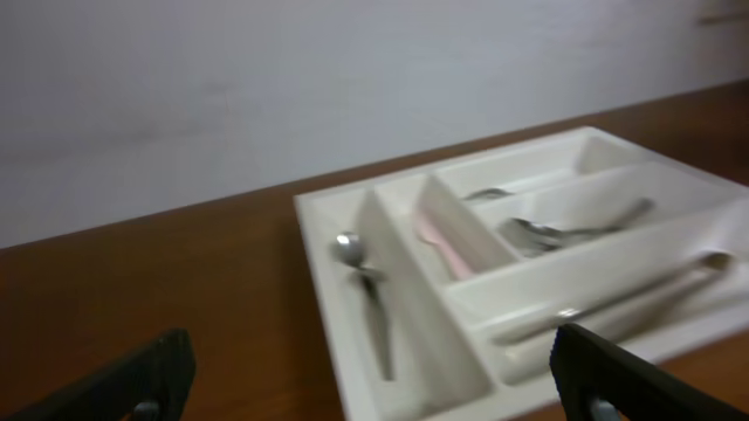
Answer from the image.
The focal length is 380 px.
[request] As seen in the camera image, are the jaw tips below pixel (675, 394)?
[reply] no
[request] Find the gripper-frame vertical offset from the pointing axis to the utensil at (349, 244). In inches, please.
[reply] down by 6.0
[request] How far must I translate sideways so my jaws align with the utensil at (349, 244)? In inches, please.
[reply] left by 1.2
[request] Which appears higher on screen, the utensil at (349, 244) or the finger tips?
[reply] the utensil at (349, 244)
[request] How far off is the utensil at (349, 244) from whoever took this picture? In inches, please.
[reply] 16.9
